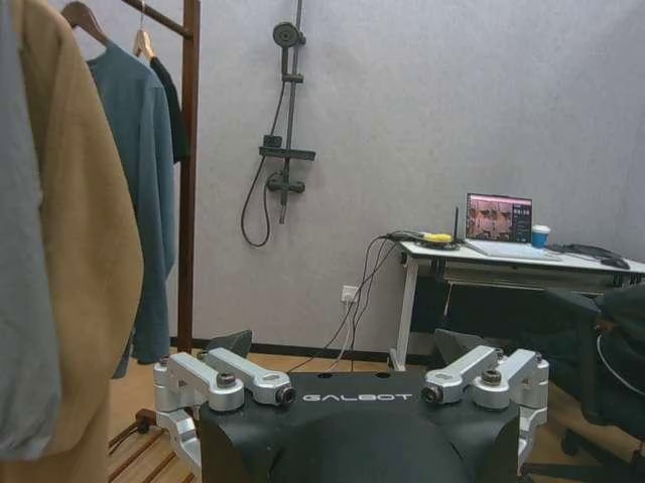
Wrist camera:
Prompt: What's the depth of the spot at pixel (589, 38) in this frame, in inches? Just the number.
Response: 78.0

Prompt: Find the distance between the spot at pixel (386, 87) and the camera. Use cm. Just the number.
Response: 199.8

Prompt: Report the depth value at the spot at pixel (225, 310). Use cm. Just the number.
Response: 217.2

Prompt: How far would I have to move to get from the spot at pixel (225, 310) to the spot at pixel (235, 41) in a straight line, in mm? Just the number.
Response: 1379

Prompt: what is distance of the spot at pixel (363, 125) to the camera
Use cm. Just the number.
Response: 202.8

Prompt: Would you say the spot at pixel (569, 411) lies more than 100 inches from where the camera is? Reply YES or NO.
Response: NO

